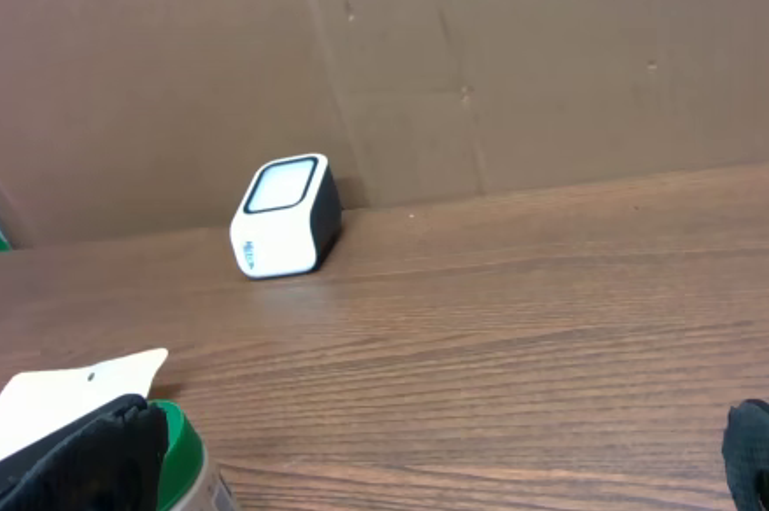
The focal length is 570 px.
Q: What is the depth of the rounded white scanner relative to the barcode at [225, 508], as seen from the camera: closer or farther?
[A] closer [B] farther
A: [B]
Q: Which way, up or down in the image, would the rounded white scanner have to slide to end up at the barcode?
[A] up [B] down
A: [B]
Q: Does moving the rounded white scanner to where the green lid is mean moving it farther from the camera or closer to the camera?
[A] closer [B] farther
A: [A]
